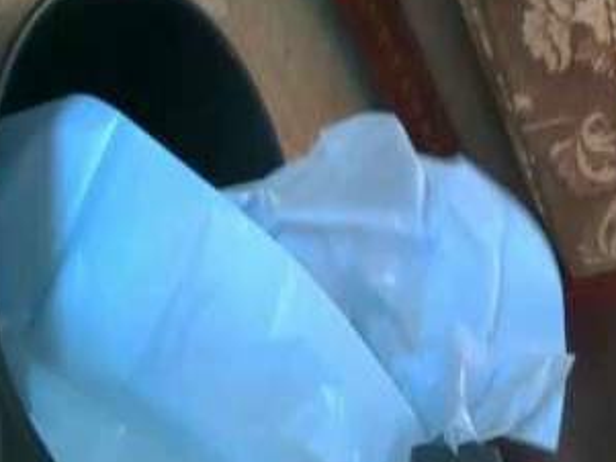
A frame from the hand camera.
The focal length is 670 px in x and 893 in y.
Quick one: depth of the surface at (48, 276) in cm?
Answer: 26
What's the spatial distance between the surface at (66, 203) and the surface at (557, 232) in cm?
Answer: 95
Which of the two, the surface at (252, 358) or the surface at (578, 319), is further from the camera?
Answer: surface at (578, 319)
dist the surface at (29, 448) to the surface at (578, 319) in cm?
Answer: 58
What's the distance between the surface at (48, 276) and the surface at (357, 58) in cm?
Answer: 93
